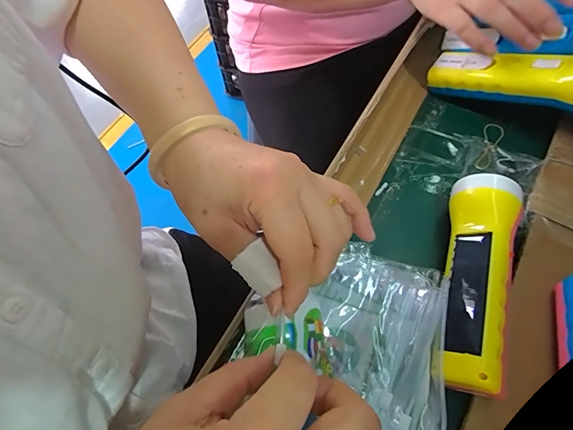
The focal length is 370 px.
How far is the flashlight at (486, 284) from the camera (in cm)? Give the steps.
Opposite edges: (487, 173), (478, 394)
Actual size ≈ 16.6 cm
Apparent size = √((487 - 478)² + (394 - 173)²) = 221 px
Depth = focal length × actual size / apparent size = 370 × 16.6 / 221 = 27.8 cm
